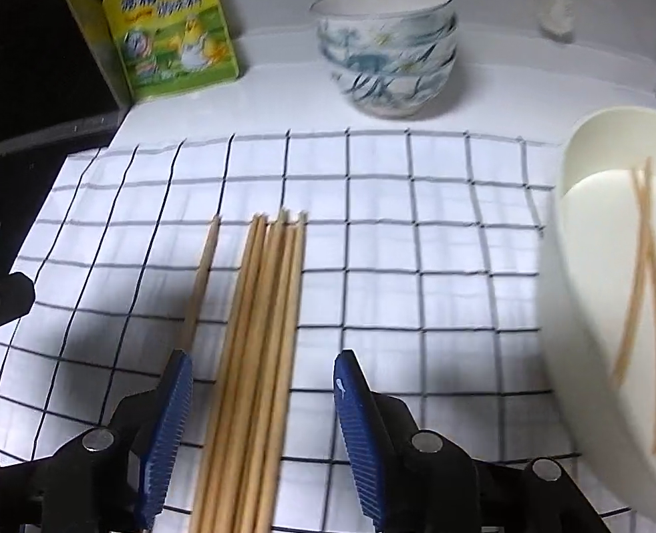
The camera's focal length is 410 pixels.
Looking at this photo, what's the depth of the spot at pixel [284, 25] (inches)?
about 15.2 in
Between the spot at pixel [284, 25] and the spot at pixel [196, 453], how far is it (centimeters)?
about 40.8 cm
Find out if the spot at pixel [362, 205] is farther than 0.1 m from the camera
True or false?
true
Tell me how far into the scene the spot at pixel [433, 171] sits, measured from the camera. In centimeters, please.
about 29.8 cm
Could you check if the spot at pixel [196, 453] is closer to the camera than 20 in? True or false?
true
